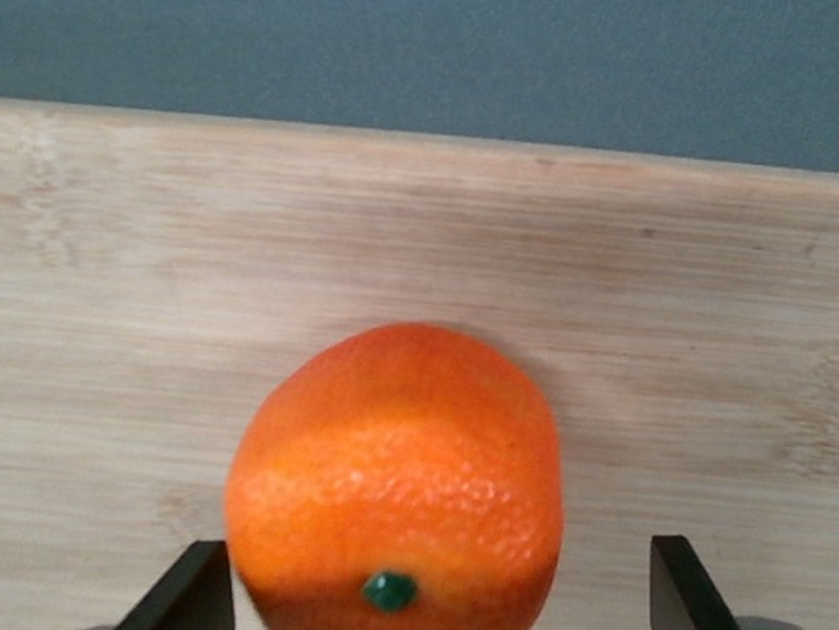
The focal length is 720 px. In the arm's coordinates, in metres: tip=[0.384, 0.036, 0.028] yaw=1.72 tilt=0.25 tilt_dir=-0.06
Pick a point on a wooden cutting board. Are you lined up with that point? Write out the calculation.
Wooden cutting board: pixel (806, 371)
Going straight down, the gripper lands at: (443, 584)
Error right in the image ≈ 0.084 m
Error up in the image ≈ 0.044 m
Image right, in the arm's axes = (cos(yaw), sin(yaw)) = (cos(1.72), sin(1.72)) = (-0.149, 0.989)
Image up, in the arm's axes = (-sin(yaw), cos(yaw)) = (-0.989, -0.149)
Move = error right · image right + error up · image up = 0.084 · (-0.149, 0.989) + 0.044 · (-0.989, -0.149) = (-0.056, 0.077) m
Target = tip + move = (0.384, 0.036) + (-0.056, 0.077) = (0.328, 0.113) m
Length of the move = √((-0.056)² + 0.077²) = 0.095 m
Lined up (within 0.02 m)? 0.095 ≥ 0.02, so no
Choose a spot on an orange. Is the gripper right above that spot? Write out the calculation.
Orange: pixel (395, 482)
Going straight down, the gripper lands at: (443, 584)
Error right in the image ≈ -0.003 m
Error up in the image ≈ 0.046 m
Image right, in the arm's axes = (cos(yaw), sin(yaw)) = (cos(1.72), sin(1.72)) = (-0.149, 0.989)
Image up, in the arm's axes = (-sin(yaw), cos(yaw)) = (-0.989, -0.149)
Move = error right · image right + error up · image up = -0.003 · (-0.149, 0.989) + 0.046 · (-0.989, -0.149) = (-0.045, -0.010) m
Target = tip + move = (0.384, 0.036) + (-0.045, -0.010) = (0.339, 0.026) m
Length of the move = √((-0.045)² + (-0.010)²) = 0.046 m
Lined up (within 0.02 m)? 0.046 ≥ 0.02, so no
